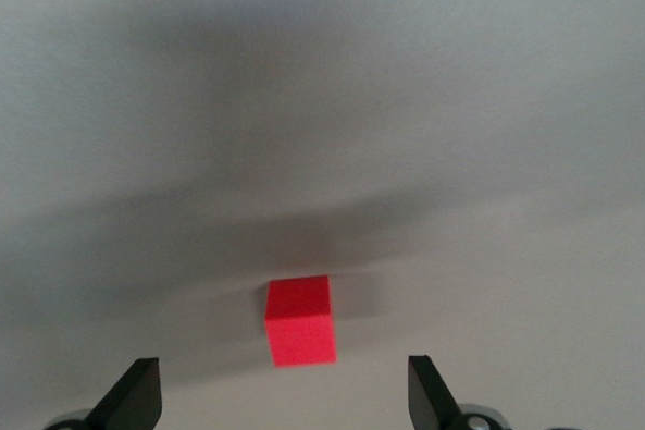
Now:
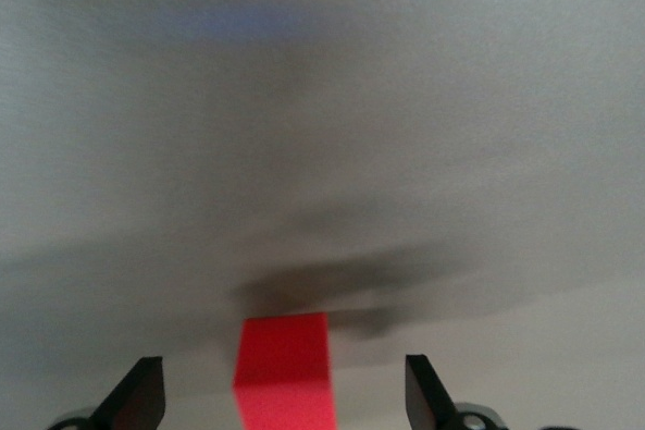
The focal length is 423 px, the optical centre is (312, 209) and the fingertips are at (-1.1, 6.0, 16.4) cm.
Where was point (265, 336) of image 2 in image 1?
[285, 290]
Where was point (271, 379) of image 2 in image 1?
[290, 314]
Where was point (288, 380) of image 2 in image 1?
[302, 315]
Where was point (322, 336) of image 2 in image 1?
[326, 288]
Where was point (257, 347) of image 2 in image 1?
[279, 296]
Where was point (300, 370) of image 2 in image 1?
[311, 309]
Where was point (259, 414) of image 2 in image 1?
[282, 342]
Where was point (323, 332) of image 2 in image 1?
[327, 285]
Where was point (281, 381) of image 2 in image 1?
[297, 315]
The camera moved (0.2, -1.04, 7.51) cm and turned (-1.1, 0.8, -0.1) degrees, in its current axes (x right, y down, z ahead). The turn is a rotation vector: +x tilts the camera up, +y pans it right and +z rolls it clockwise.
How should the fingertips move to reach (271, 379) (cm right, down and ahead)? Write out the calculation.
Same point in image 1: (290, 314)
Lens distortion: small
Without the rotation = (290, 314) rotated by (1.1, -0.8, 0.1) degrees = (284, 305)
Shift in y = 305 − 379 = -74 px
Pixels from centre = 305 − 209 = 96 px
Depth = (focal length × move down − pixels from centre × move ahead) / shift = (423 × (-1.04) − 96 × 7.51) / (-74) = (-439.92 − 720.96) / (-74) = -1160.88 / (-74) = 15.7 cm
Right of the camera = (x − centre x) × depth / focal length = (271 − 312) × 15.7 / 423 = -1.5 cm
Down from the camera = (y − centre y) × depth / focal length = (379 − 209) × 15.7 / 423 = 6.3 cm
Offset = (right, down, depth) − fingertips = (-1.5, 6.3, 15.7) − (-1.1, 6.0, 16.4) = (-0.4, 0.3, -0.7) cm
Between the fingers? yes
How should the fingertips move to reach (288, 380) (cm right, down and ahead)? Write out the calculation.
Same point in image 1: (302, 315)
Lens distortion: small
Without the rotation = (302, 315) rotated by (1.1, -0.8, 0.1) degrees = (296, 306)
Shift in y = 306 − 380 = -74 px
Pixels from centre = 306 − 209 = 97 px
Depth = (focal length × move down − pixels from centre × move ahead) / shift = (423 × (-1.04) − 97 × 7.51) / (-74) = (-439.92 − 728.47) / (-74) = -1168.39 / (-74) = 15.8 cm
Right of the camera = (x − centre x) × depth / focal length = (288 − 312) × 15.8 / 423 = -0.9 cm
Down from the camera = (y − centre y) × depth / focal length = (380 − 209) × 15.8 / 423 = 6.4 cm
Offset = (right, down, depth) − fingertips = (-0.9, 6.4, 15.8) − (-1.1, 6.0, 16.4) = (0.2, 0.4, -0.6) cm
Between the fingers? yes
